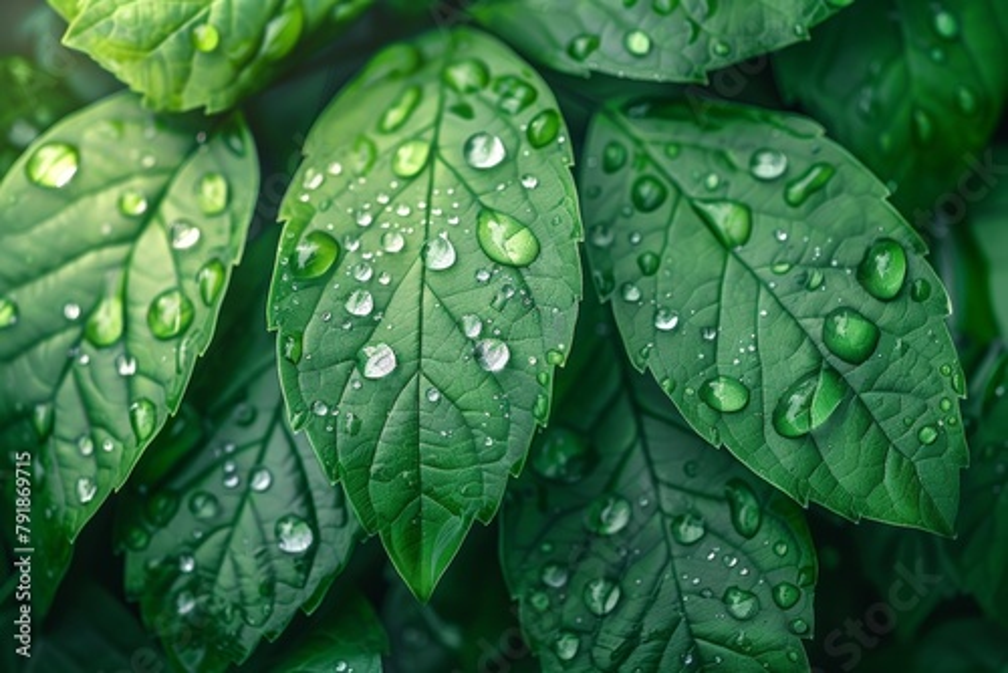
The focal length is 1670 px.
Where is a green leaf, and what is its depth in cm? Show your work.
Pixel: (428, 287)
Edges: (416, 593), (452, 33)
Span in pixels = √((452 - 416)² + (593 - 33)²) = 561 px
True span ≈ 5.3 cm
Depth = focal length · true span / span in pixels = 1670 · 5.3 / 561 = 15.8 cm
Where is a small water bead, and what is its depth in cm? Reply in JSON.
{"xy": [809, 404], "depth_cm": 16.0}
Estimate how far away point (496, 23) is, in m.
0.183
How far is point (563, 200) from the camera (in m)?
0.162
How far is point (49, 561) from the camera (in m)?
0.174
